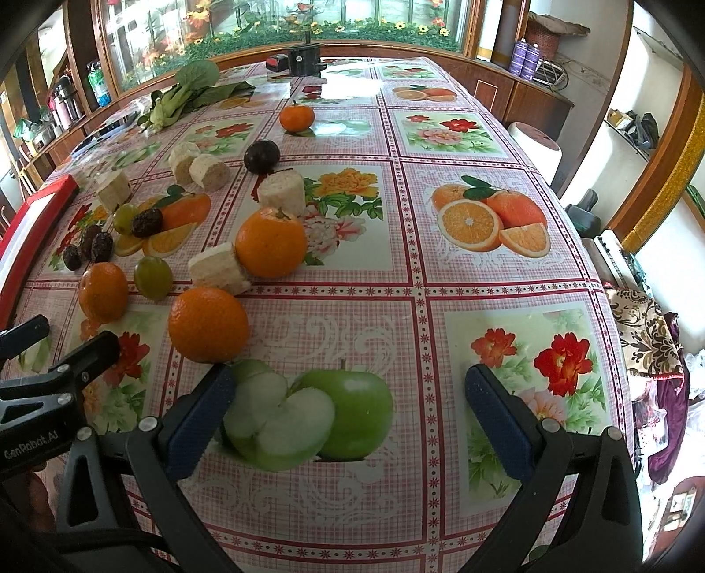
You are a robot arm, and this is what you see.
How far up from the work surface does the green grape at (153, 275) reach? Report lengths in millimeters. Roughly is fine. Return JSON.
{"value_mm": 25}
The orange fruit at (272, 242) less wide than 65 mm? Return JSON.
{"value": true}
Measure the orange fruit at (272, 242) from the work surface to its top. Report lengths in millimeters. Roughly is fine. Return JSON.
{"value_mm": 31}
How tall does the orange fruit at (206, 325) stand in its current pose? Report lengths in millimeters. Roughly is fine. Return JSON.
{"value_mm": 33}
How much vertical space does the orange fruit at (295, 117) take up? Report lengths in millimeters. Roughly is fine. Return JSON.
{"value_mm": 24}
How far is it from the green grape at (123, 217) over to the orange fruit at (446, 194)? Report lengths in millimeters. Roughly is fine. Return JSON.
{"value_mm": 237}
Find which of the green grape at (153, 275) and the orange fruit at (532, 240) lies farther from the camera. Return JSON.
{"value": "orange fruit"}
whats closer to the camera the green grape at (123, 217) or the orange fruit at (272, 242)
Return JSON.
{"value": "orange fruit"}
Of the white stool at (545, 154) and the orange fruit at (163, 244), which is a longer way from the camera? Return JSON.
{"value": "white stool"}
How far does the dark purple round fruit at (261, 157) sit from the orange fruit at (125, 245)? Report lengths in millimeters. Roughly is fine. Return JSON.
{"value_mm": 124}
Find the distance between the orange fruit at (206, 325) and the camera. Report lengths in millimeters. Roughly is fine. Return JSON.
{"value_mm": 92}
